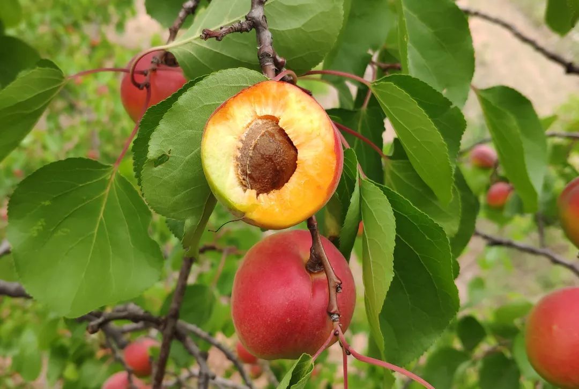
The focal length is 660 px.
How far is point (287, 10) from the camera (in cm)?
24.6
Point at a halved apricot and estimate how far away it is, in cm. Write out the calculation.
Pixel: (272, 155)
Opposite edges: (244, 89), (301, 221)
Size in the image = √((301 - 244)² + (221 - 89)²) = 144 px
Actual size ≈ 4.4 cm
Depth = focal length · actual size / size in the image = 660 · 4.4 / 144 = 20.2 cm
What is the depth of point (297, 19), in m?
0.246
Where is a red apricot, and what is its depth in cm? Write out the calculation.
Pixel: (288, 297)
Opposite edges: (262, 358), (311, 237)
Size in the image = √((311 - 262)² + (358 - 237)²) = 131 px
Actual size ≈ 4.8 cm
Depth = focal length · actual size / size in the image = 660 · 4.8 / 131 = 24.2 cm
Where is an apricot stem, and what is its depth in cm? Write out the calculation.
Pixel: (324, 265)
Opposite edges: (309, 218), (338, 321)
Size in the image = √((338 - 309)² + (321 - 218)²) = 107 px
Actual size ≈ 3.7 cm
Depth = focal length · actual size / size in the image = 660 · 3.7 / 107 = 22.8 cm
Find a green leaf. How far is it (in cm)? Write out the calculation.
Pixel: (417, 284)
Opposite edges: (413, 359), (420, 211)
Size in the image = √((420 - 413)² + (359 - 211)²) = 148 px
Actual size ≈ 5.6 cm
Depth = focal length · actual size / size in the image = 660 · 5.6 / 148 = 25.0 cm
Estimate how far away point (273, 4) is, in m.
0.246
